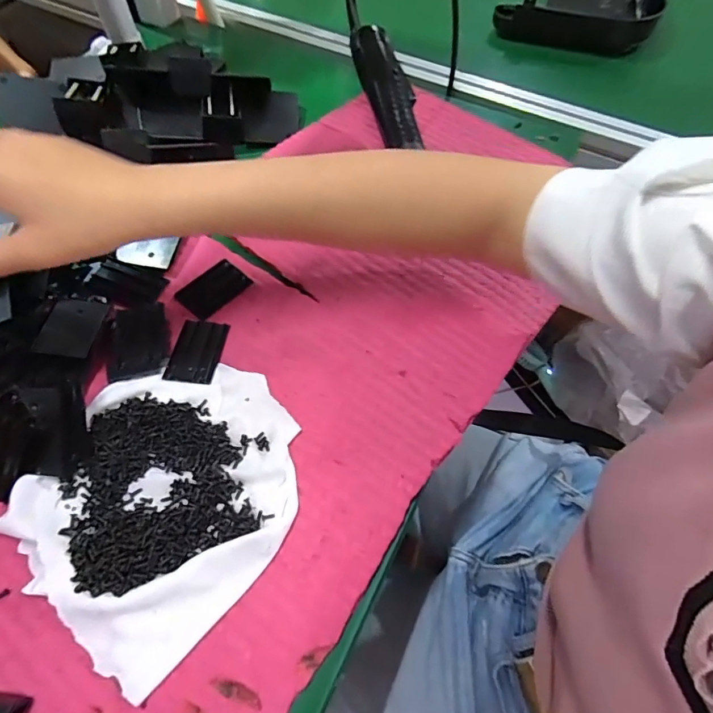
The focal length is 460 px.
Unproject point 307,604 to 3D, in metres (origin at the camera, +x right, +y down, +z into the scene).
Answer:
(-0.029, 0.145, 0.267)

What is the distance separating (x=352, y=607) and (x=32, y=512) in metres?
0.202

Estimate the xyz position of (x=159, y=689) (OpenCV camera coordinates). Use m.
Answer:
(-0.105, 0.178, 0.244)

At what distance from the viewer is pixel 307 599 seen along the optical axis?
0.268 metres

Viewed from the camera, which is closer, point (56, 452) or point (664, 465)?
point (664, 465)

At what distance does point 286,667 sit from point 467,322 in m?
0.262

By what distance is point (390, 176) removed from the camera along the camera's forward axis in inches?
11.71

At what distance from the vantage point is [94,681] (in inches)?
9.63

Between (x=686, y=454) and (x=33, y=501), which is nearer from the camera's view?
(x=686, y=454)

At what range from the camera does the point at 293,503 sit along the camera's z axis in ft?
0.945

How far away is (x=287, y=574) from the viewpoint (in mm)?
273

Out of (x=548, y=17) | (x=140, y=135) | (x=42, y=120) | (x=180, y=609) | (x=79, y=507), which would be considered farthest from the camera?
(x=548, y=17)

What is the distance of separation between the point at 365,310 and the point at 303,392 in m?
0.088

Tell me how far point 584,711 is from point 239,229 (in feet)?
1.150

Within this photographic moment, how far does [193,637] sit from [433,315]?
0.271m

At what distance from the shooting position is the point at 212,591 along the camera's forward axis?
0.264 meters

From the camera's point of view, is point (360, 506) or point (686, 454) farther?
point (360, 506)

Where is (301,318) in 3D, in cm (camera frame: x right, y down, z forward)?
(-4.5, -3.1, 36.8)

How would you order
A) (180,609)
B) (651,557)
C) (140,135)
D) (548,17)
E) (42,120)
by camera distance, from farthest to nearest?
(548,17)
(42,120)
(140,135)
(180,609)
(651,557)

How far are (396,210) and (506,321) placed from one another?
0.134 metres

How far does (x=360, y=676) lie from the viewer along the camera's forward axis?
45.2 centimetres

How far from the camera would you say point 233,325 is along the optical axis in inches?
14.19

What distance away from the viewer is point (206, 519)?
0.281 metres
